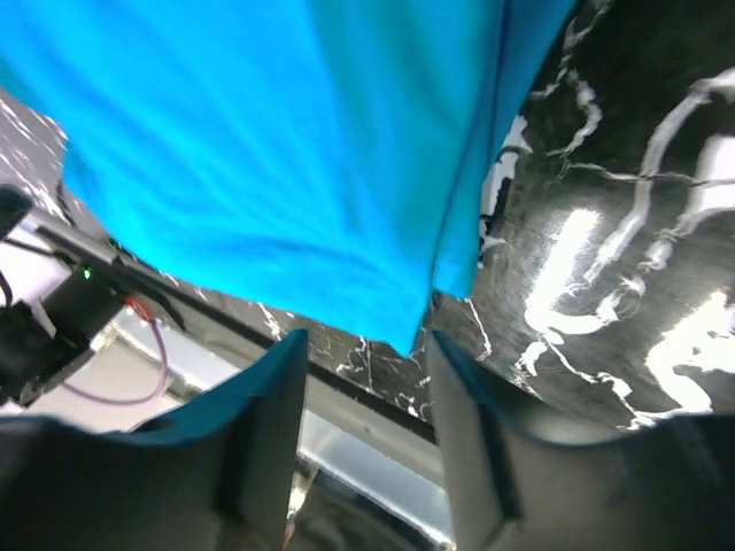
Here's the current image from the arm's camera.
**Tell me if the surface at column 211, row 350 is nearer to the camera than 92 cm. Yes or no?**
Yes

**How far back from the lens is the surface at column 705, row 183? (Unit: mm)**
91

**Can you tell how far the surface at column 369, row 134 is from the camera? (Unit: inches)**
4.4

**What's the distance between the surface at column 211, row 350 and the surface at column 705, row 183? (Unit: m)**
0.495

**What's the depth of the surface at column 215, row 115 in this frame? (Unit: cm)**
13.0

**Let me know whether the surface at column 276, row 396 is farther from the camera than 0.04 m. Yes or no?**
Yes

